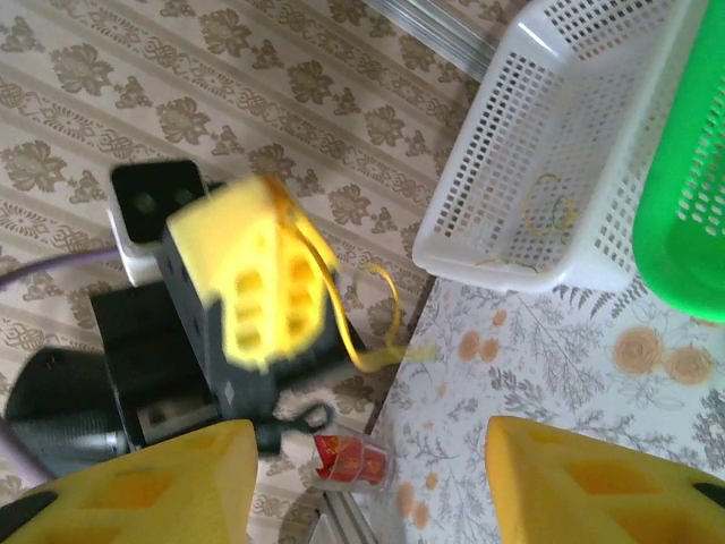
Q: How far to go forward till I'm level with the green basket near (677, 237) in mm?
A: Still 182mm.
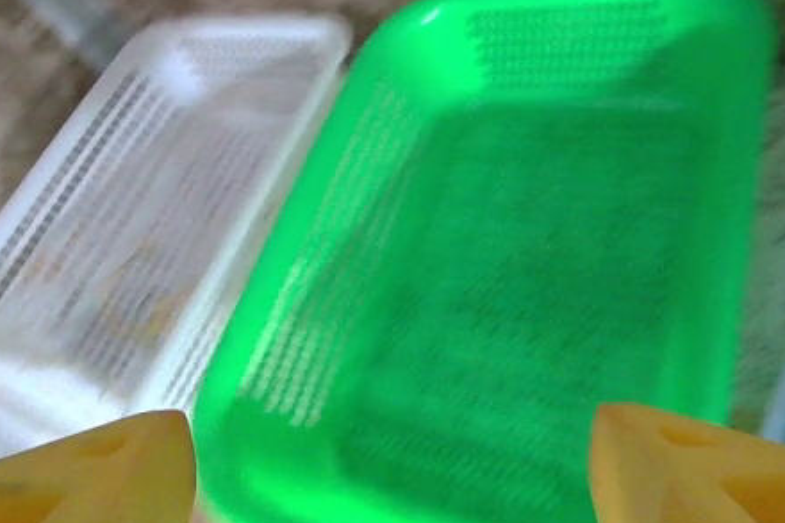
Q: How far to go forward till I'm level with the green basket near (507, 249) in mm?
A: Still 337mm.
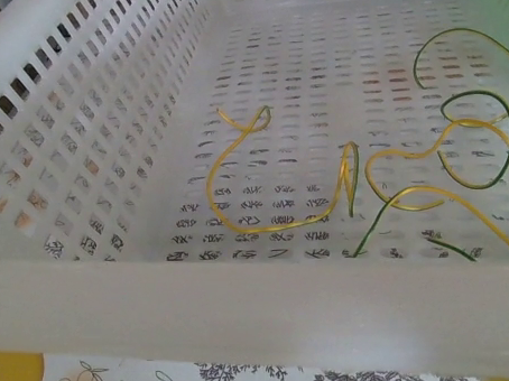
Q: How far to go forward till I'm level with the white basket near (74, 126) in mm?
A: Still 111mm.
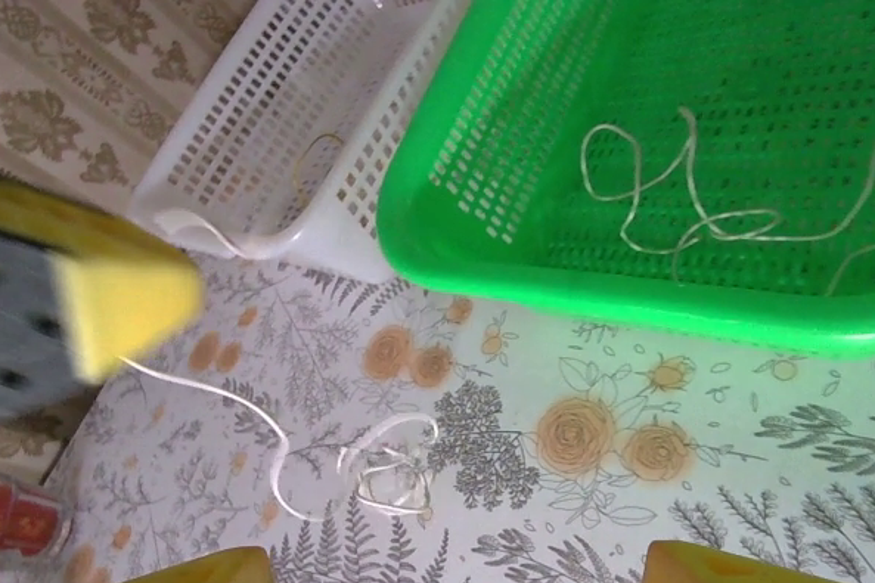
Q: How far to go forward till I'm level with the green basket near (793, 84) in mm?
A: Still 261mm.
